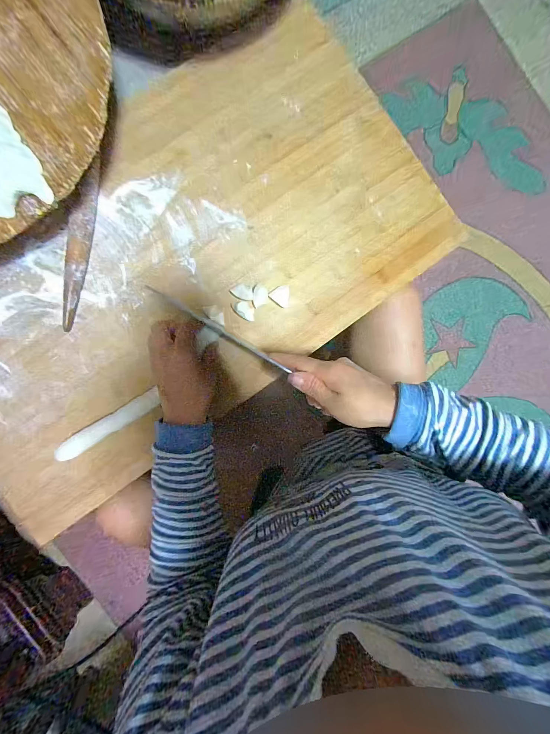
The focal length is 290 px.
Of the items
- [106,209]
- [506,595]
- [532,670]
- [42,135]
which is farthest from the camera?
[106,209]

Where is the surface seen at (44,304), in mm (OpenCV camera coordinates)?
(-322, -87, 411)

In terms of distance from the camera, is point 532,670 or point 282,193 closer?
point 532,670

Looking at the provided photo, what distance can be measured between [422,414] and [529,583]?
0.141 meters

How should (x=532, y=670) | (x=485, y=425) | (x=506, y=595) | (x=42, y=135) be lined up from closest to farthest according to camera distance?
(x=532, y=670), (x=506, y=595), (x=485, y=425), (x=42, y=135)

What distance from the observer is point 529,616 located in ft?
0.474

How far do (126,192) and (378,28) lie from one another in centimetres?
129.0

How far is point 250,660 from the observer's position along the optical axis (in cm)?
19.2

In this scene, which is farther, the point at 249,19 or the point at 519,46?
the point at 519,46

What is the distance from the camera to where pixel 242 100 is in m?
0.433

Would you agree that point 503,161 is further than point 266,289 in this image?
Yes

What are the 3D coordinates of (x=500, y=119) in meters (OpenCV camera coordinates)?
(0.770, -0.844, 1.006)

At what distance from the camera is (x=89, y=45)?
0.331 metres

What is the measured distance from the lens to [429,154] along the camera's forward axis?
0.998 meters

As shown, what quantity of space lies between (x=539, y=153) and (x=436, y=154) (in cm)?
35.6

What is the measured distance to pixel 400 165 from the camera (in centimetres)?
44.9

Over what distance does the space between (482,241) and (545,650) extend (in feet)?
3.721

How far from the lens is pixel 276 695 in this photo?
0.171m

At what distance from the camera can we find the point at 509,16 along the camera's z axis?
3.631 feet

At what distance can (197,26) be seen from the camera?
42.0 centimetres

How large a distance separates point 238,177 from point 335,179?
14.5 centimetres

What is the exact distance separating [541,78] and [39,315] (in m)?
1.810

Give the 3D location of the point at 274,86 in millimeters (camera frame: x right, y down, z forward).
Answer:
(-1, -412, 433)
